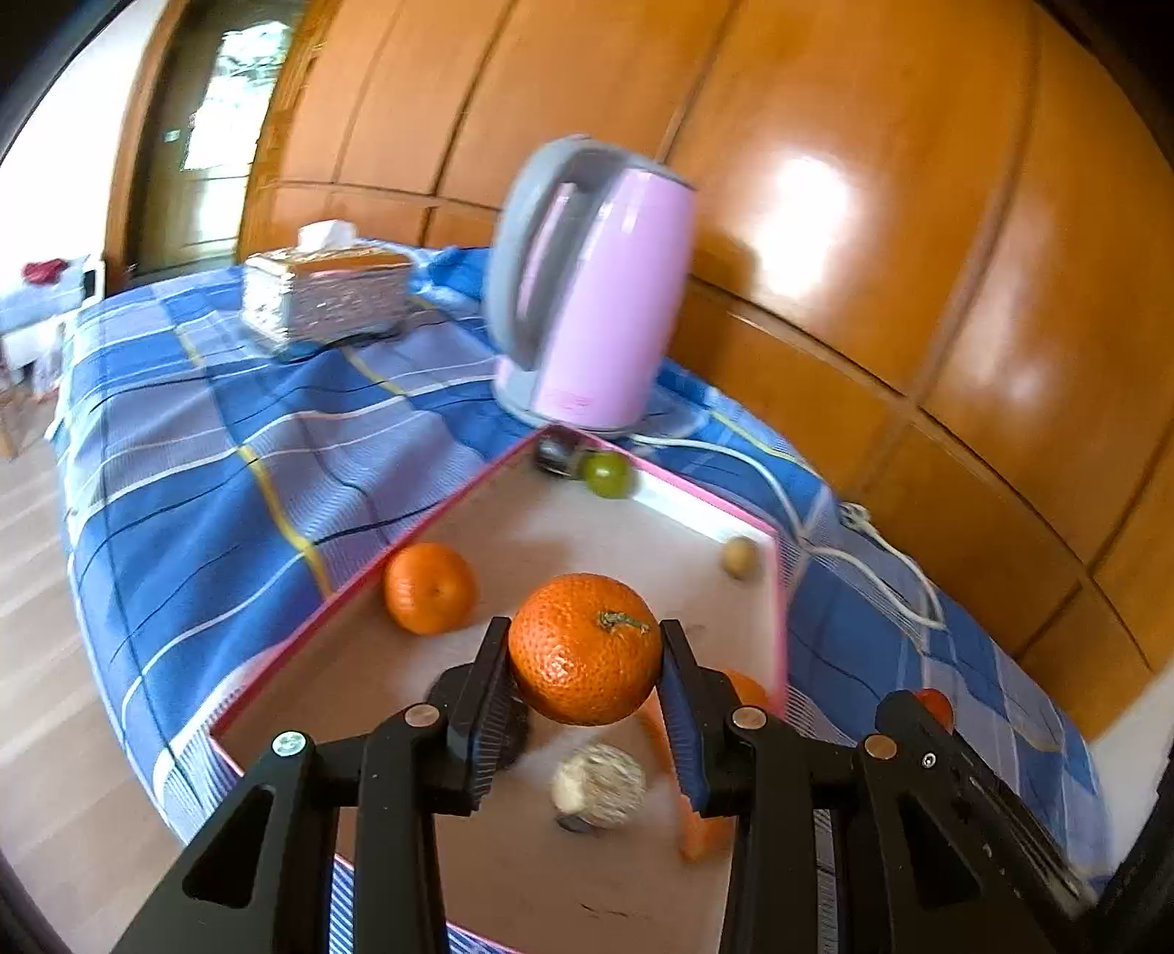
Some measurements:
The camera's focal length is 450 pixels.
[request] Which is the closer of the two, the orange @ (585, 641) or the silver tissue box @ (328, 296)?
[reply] the orange
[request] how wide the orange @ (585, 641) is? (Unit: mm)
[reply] approx. 35 millimeters
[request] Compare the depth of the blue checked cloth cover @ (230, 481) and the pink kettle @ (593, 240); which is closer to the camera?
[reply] the blue checked cloth cover
